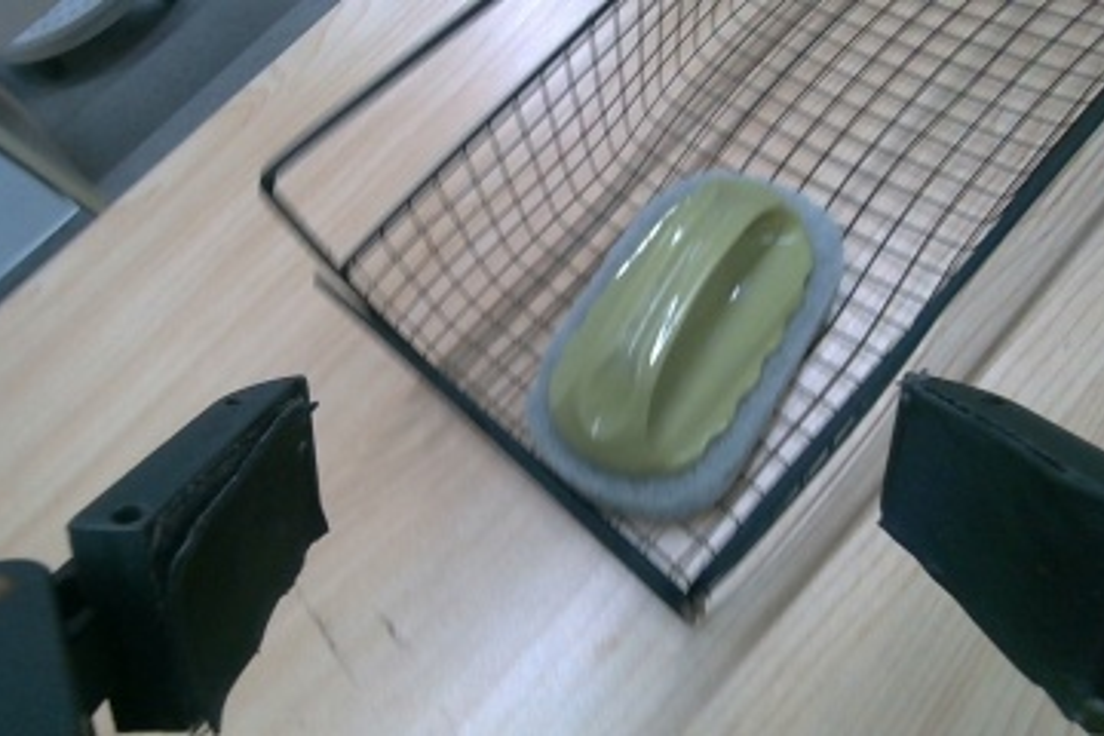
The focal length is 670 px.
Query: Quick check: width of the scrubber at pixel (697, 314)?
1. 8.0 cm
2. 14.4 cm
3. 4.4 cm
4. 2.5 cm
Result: 1. 8.0 cm
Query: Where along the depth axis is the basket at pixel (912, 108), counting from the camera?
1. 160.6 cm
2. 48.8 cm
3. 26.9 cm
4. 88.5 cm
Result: 3. 26.9 cm
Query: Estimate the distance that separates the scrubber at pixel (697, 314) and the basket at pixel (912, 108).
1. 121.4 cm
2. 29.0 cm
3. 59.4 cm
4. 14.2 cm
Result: 4. 14.2 cm
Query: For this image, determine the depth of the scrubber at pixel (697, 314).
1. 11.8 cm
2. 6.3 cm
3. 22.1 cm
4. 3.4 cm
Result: 3. 22.1 cm
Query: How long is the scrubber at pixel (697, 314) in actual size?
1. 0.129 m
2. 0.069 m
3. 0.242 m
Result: 1. 0.129 m
